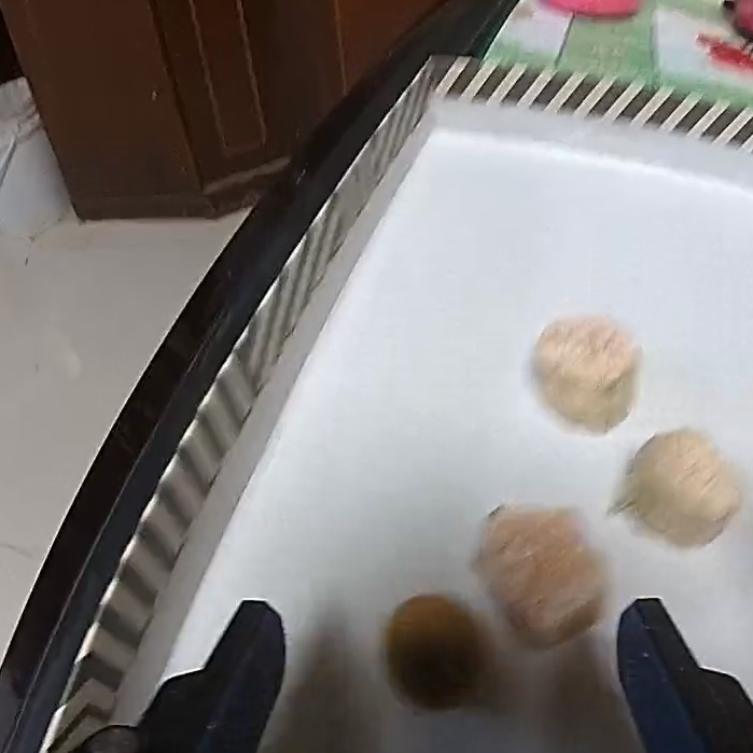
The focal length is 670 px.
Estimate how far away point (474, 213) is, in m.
0.244
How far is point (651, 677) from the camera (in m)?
0.094
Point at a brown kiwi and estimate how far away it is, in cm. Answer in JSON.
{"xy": [434, 651], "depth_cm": 13.0}
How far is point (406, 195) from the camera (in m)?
0.250
